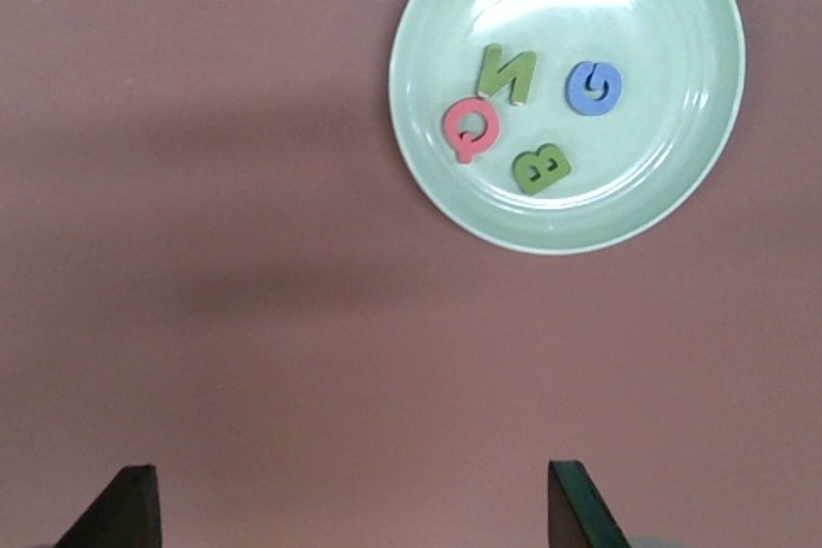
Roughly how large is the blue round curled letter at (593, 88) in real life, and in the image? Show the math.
Real span ≈ 3.2 cm
Edge pixels: (567, 88), (622, 88)
Span in pixels = 622 − 567 = 55 px
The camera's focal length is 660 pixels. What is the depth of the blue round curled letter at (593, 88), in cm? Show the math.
Distance = focal length × real span / span in pixels = 660 × 3.2 / 55 = 38.4 cm
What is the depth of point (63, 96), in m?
0.388
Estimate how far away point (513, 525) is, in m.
0.480
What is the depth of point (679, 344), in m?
0.437
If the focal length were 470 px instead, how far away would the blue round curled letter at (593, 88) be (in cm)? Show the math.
Distance = focal length × real span / span in pixels = 470 × 3.2 / 55 = 27.3 cm
